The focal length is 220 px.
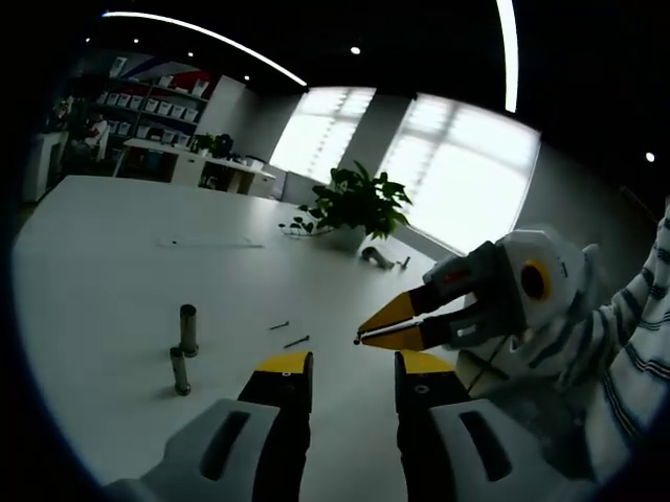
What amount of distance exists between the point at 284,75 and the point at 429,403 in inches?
214.78

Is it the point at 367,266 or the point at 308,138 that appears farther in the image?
the point at 308,138

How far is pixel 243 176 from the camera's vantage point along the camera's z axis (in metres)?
3.015

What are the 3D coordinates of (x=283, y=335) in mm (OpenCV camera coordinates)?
(-101, 120, 311)

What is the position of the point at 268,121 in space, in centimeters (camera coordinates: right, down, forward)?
(-183.8, -302.6, 409.5)

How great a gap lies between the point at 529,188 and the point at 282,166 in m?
3.896

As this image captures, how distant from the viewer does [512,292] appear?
0.435 ft

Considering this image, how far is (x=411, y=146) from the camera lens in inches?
97.31

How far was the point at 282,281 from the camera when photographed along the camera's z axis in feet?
1.496

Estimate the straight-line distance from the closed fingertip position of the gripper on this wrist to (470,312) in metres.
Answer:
0.100

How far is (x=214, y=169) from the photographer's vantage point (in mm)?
3284

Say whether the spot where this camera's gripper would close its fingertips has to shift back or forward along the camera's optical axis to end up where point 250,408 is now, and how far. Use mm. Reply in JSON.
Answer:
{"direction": "back", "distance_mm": 59}

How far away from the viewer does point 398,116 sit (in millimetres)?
2489

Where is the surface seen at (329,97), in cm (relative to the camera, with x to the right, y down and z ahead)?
(-37.7, -285.5, 325.1)

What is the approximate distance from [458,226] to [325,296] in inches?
86.33

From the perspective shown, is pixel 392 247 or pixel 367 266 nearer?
pixel 367 266

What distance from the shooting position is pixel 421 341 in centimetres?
15.1

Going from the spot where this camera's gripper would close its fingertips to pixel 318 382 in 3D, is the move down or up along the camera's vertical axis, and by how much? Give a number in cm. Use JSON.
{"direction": "down", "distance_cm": 10.6}

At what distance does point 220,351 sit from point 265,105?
586.0 cm

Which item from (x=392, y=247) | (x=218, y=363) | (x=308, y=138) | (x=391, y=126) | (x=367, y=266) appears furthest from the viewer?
(x=308, y=138)

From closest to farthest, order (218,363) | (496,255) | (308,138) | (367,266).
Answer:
1. (496,255)
2. (218,363)
3. (367,266)
4. (308,138)

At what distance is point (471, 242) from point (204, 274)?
2.421 meters

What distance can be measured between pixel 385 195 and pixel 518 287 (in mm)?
800

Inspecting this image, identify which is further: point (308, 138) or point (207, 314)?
point (308, 138)

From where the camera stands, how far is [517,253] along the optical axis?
118 mm

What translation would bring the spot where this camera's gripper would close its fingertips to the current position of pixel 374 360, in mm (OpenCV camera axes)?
(37, 118, 230)

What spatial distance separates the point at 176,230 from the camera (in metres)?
0.416
